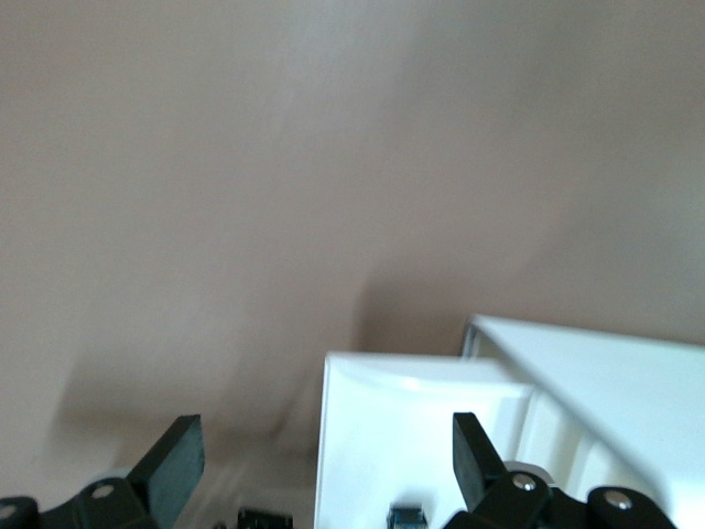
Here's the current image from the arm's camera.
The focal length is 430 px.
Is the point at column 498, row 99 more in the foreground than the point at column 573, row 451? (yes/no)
no
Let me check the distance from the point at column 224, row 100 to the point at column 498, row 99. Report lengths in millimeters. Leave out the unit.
277
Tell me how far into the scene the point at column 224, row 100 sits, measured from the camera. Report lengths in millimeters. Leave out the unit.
414
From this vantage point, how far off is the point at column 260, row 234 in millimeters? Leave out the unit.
443
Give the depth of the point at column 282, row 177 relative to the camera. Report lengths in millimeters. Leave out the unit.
434
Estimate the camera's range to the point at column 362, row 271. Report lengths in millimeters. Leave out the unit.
461
